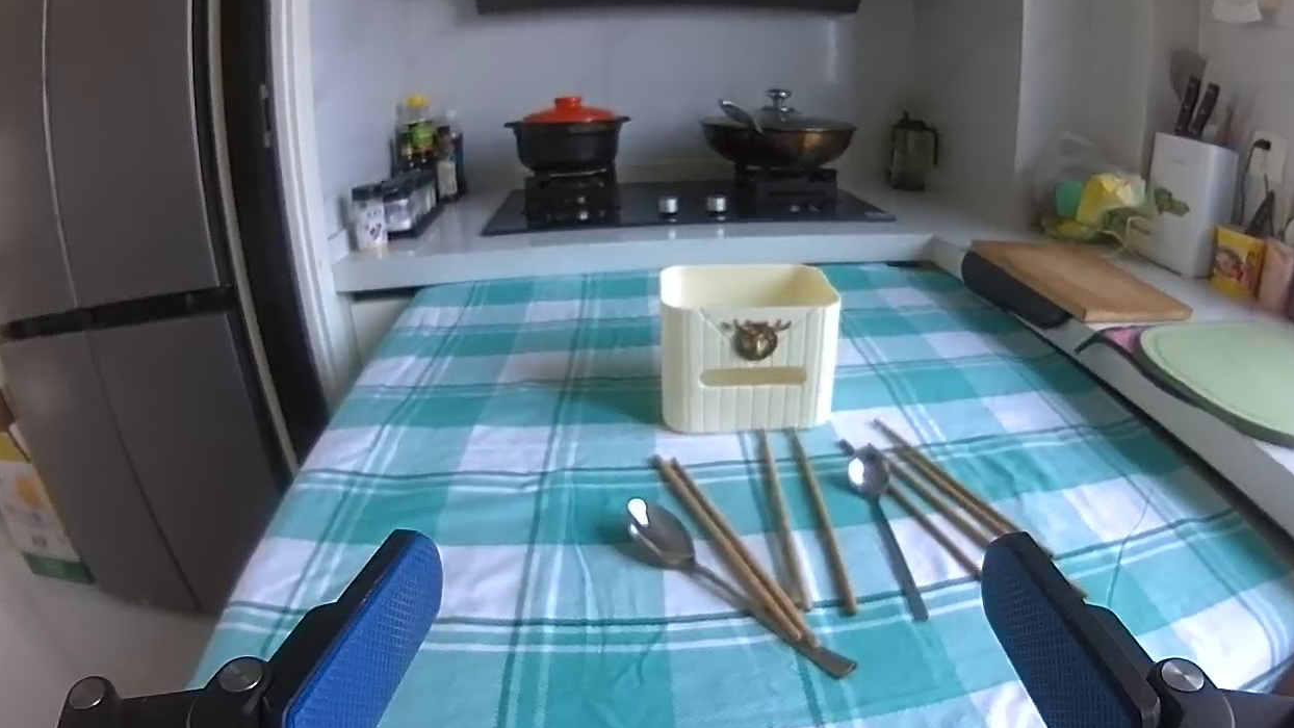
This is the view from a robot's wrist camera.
spatial distance the small spoon located at (660,536) to the cream utensil holder located at (746,334): 20cm.
breadth of the cream utensil holder: 16cm.
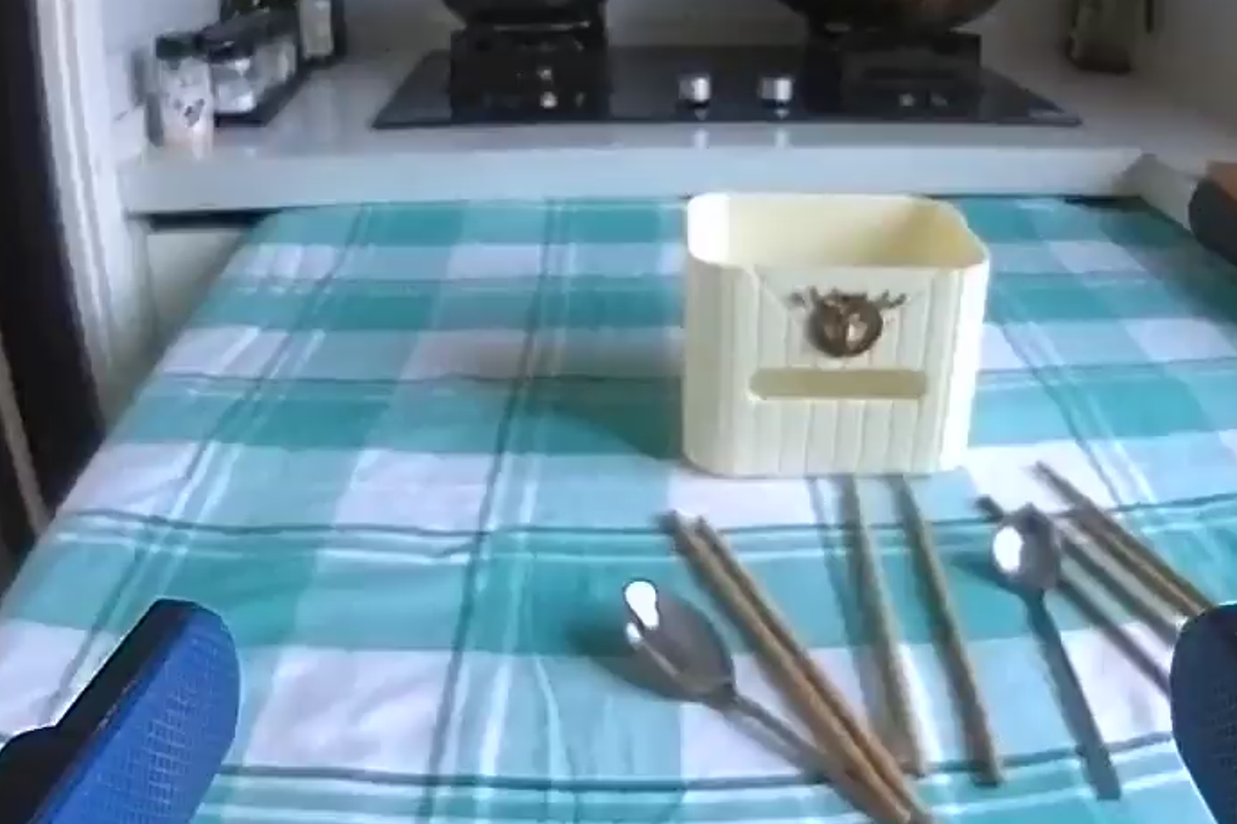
spatial distance the small spoon located at (1024,553) to the cream utensil holder located at (833,318): 15cm.
